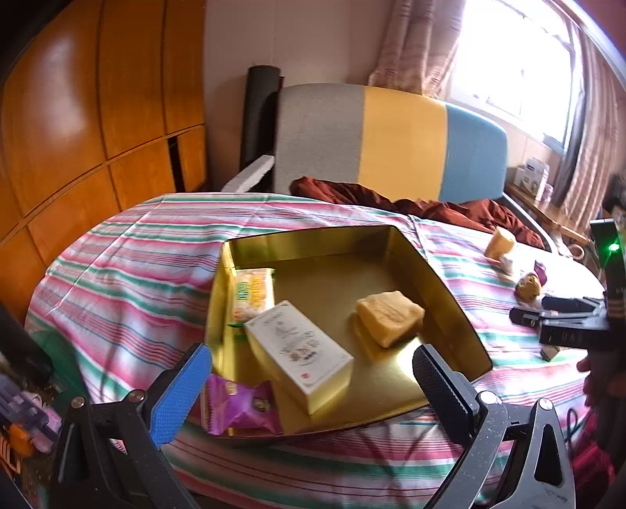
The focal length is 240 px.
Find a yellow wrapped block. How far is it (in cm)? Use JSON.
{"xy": [389, 317], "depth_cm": 25.1}
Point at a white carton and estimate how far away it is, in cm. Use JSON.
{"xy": [299, 351], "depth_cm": 19.8}
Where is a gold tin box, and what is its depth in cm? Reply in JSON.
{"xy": [313, 241], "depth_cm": 37.4}
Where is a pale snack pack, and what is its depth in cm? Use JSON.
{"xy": [252, 294], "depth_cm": 29.8}
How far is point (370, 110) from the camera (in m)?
0.824
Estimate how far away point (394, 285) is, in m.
0.345
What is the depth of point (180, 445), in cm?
16.4
